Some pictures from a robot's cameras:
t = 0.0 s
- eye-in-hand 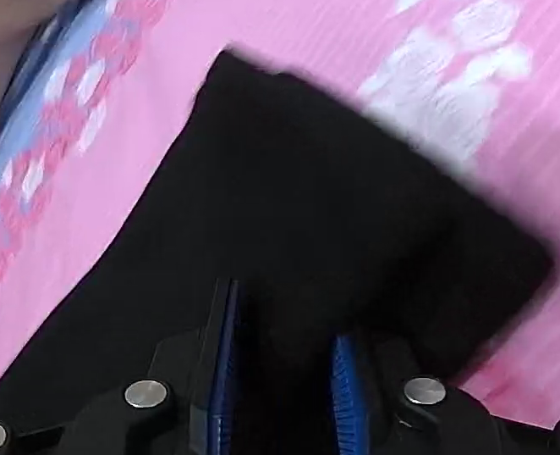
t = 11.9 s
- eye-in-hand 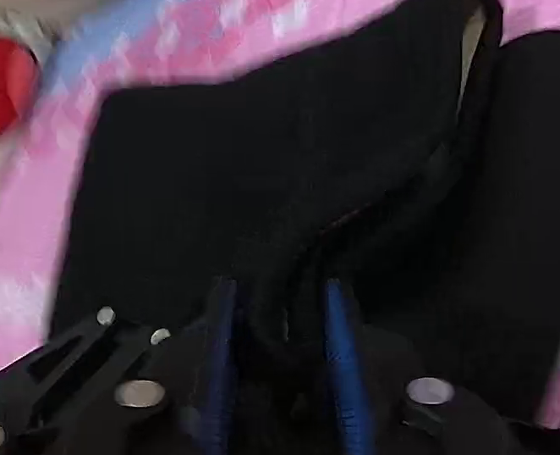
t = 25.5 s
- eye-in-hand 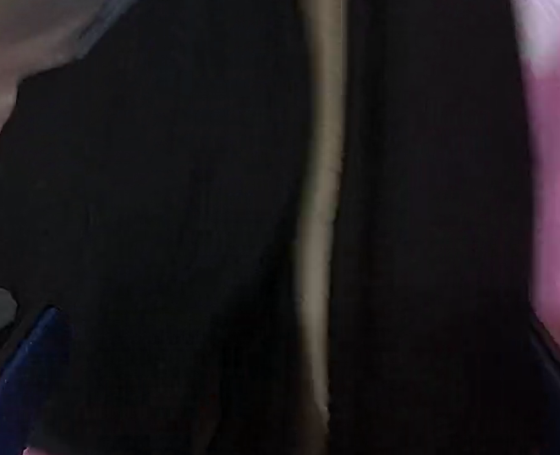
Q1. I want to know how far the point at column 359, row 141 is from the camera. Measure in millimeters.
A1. Its depth is about 135 millimeters.

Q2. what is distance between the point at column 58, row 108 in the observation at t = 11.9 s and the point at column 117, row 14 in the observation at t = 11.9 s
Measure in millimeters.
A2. The distance is about 150 millimeters.

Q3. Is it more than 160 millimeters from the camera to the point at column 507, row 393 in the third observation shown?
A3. No

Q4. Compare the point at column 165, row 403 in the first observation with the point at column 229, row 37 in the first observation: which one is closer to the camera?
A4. the point at column 165, row 403 in the first observation

